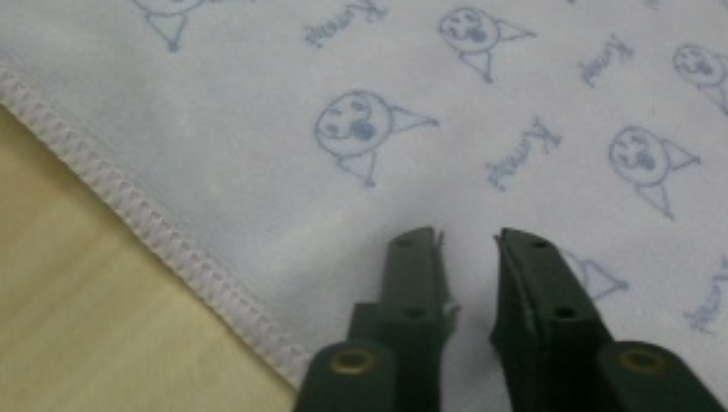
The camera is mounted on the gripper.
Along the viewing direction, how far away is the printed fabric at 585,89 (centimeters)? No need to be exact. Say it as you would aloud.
eighteen centimetres
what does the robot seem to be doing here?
probably reaching down to grab a cloth
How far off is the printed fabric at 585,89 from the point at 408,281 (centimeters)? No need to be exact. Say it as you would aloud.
twelve centimetres
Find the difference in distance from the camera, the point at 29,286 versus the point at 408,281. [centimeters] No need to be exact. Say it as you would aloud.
four centimetres
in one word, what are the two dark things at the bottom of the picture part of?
gripper
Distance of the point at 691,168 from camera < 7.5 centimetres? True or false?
false
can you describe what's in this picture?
a dark gripper is held over a pale cloth with blue cartoon faces and lettering printed on it, lying on a light wood-look surface.
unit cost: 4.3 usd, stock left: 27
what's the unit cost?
4.3 usd
